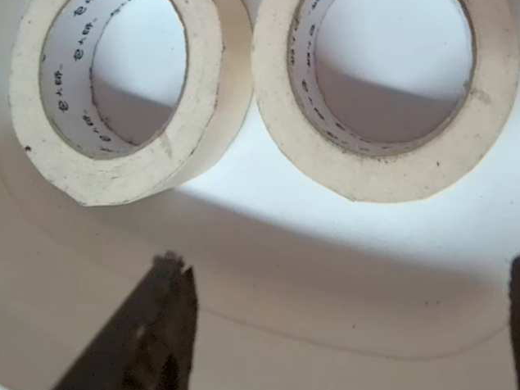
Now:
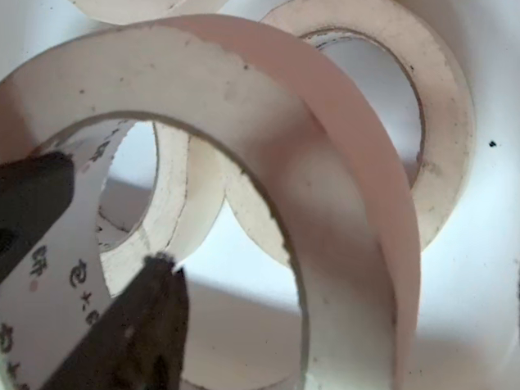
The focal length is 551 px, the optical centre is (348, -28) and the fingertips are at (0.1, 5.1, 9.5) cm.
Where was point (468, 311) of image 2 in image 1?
[488, 247]
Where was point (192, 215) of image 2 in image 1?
[219, 125]
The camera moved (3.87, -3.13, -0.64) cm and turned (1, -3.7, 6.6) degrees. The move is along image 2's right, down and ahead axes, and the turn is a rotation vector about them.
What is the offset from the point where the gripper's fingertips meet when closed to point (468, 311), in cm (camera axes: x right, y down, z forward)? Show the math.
Same point in image 1: (488, 247)
Lens distortion: small
With the camera's turn undone = (488, 247) rotated by (-1, 3.7, -6.6) degrees = (560, 244)
Parallax in x = 560 - 468 = 92 px
Pixels from centre = 560 - 348 = 212 px
Depth = (focal length * move right - pixels from centre * move ahead) / parallax = (551 * 3.87 - 212 * (-0.64)) / 92 = (2132.37 - (-135.68)) / 92 = 2268.05 / 92 = 24.7 cm
Right of the camera ~ 5.4 cm
Down from the camera ~ 14.2 cm
From the fingertips = (right, down, depth) - fingertips = (5.4, 14.2, 24.7) - (0.1, 5.1, 9.5) = (5.3, 9.1, 15.2) cm
Would the fingertips close on that exact spot? no
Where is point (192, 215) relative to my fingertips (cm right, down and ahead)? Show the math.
Same point in image 1: (219, 125)
Lens distortion: small
With the camera's turn undone = (219, 125) rotated by (-1, 3.7, -6.6) degrees = (274, 145)
Parallax in x = 274 - 192 = 82 px
Pixels from centre = 274 - 348 = -74 px
Depth = (focal length * move right - pixels from centre * move ahead) / parallax = (551 * 3.87 - (-74) * (-0.64)) / 82 = (2132.37 - 47.36) / 82 = 2085.01 / 82 = 25.4 cm
Right of the camera ~ -7.2 cm
Down from the camera ~ 10.5 cm
From the fingertips = (right, down, depth) - fingertips = (-7.2, 10.5, 25.4) - (0.1, 5.1, 9.5) = (-7.3, 5.4, 15.9) cm
Would the fingertips close on that exact spot? no
